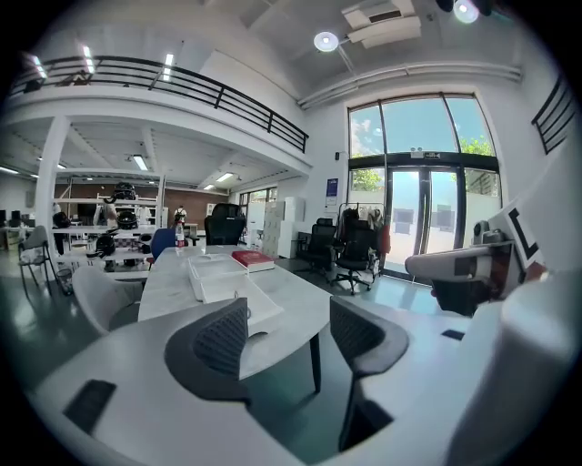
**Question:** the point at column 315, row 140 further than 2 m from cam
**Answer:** yes

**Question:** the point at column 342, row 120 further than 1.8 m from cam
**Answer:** yes

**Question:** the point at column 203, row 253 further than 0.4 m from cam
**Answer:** yes

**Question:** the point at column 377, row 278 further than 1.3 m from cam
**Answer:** yes

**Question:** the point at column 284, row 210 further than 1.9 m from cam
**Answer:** yes

